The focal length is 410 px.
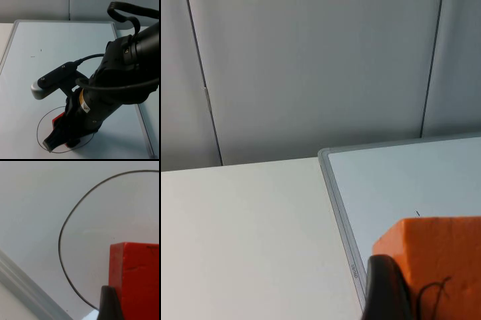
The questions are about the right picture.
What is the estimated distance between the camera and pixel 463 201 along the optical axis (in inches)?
25.23

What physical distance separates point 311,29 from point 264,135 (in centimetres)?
22.4

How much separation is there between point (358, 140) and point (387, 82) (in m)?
0.13

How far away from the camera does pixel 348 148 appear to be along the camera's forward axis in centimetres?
78.2

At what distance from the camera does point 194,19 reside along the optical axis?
656 millimetres

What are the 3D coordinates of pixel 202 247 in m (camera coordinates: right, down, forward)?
(-0.169, 0.126, 0.591)

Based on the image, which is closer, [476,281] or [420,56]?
[476,281]

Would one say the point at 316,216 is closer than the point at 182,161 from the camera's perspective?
Yes

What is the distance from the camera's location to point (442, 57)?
0.73 m

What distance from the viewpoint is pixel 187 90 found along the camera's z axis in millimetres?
726

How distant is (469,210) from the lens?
62.3 cm

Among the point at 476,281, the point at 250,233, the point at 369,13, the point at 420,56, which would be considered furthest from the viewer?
the point at 420,56

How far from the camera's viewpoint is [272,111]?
768 millimetres

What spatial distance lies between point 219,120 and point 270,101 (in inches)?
4.04

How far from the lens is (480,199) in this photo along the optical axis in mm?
643

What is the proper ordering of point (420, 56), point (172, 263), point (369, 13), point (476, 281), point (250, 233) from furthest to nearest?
point (420, 56) → point (369, 13) → point (250, 233) → point (172, 263) → point (476, 281)

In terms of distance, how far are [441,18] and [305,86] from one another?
25.8cm

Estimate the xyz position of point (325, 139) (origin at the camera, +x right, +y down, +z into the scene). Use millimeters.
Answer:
(9, -42, 815)

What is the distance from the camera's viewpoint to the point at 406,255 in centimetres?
10.3

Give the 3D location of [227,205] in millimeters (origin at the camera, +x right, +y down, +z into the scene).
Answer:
(-152, 74, 666)

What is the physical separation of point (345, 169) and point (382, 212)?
13.1cm

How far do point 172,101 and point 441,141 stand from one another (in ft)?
1.65

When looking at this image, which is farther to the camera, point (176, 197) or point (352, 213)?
point (176, 197)
